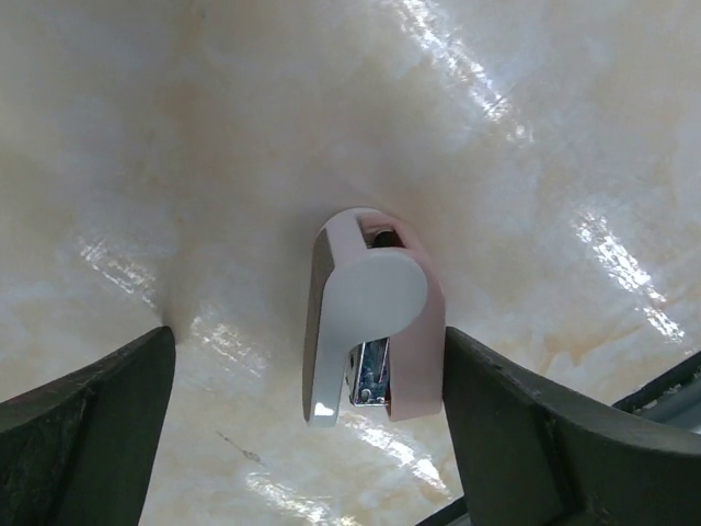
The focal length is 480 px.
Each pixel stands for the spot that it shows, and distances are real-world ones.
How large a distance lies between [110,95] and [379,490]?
17.4 cm

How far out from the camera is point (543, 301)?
0.157 metres

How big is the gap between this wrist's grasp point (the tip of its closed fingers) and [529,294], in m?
0.072

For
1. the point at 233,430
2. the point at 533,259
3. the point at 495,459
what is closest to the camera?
the point at 495,459

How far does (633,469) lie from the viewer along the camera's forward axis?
60 millimetres

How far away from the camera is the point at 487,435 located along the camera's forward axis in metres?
0.107

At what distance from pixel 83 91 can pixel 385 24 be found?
74 mm

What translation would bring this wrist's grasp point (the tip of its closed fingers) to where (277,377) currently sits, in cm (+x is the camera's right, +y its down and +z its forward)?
(-1.1, 1.8, 1.2)

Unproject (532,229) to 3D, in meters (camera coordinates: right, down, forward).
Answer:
(0.054, -0.010, 0.144)

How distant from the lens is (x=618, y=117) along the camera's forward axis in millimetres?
130

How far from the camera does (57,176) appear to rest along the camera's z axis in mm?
119

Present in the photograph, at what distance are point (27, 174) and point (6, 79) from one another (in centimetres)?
2.4

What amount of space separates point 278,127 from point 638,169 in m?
0.101

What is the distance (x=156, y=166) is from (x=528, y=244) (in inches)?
4.30

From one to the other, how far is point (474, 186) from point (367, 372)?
0.059 meters

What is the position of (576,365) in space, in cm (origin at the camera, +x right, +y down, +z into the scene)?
(8.0, 3.6, 17.3)

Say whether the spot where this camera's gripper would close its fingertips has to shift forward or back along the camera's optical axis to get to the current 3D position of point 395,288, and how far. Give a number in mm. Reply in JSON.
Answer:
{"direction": "back", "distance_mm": 32}

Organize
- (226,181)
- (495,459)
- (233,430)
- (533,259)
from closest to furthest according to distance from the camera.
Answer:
(495,459)
(226,181)
(533,259)
(233,430)

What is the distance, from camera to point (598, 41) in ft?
0.393

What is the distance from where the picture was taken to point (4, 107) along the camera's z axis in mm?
109

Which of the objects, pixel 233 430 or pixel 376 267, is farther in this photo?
pixel 233 430

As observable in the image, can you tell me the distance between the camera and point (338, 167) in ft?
0.418

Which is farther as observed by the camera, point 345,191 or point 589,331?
point 589,331

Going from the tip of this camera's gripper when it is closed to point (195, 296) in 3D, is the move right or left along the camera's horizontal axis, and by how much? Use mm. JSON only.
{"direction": "left", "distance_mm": 33}

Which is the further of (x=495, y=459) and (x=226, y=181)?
(x=226, y=181)

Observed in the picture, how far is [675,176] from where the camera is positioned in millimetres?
141

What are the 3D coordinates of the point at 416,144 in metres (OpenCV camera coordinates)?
(0.017, -0.031, 0.127)
